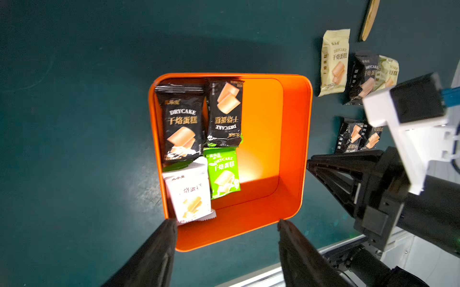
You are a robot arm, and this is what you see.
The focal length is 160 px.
A grasp on the black packet located at (181, 99) requires a jaw opening of about 0.04 m.
The camera sees the black packet located at (181, 99) at a depth of 0.17 m.
From the storage box located at (272, 150) to the pale yellow packet located at (336, 46) it is 0.17 m.
